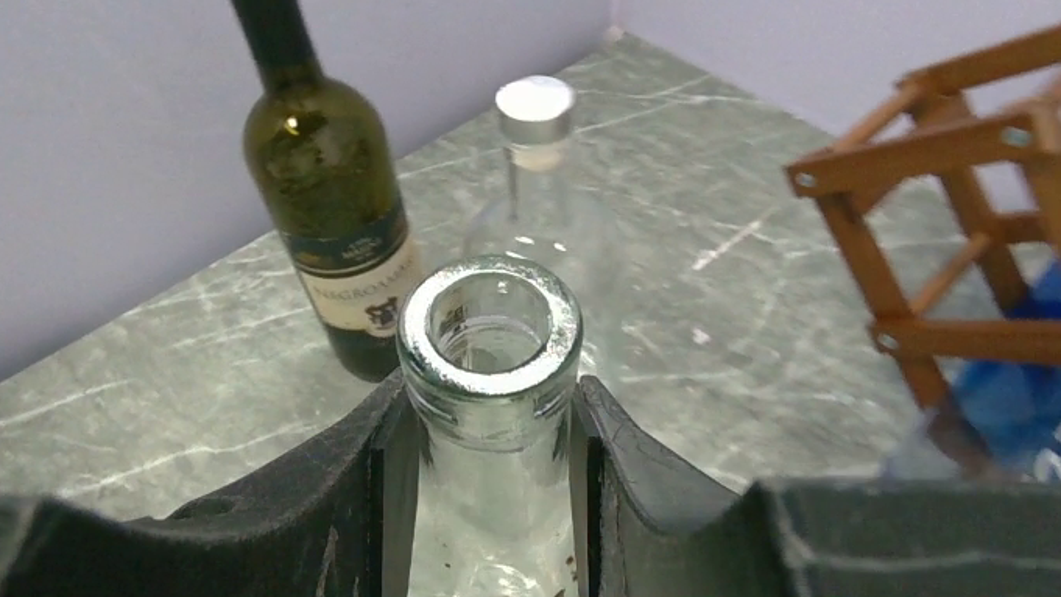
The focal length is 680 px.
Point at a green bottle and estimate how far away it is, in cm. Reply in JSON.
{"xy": [329, 200], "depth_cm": 34.9}
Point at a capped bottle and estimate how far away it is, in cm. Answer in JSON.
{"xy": [536, 169], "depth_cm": 30.3}
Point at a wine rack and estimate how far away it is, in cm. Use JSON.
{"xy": [944, 148], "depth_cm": 29.6}
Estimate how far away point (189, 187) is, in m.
0.537
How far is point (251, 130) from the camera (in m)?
0.336
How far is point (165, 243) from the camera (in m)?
0.549
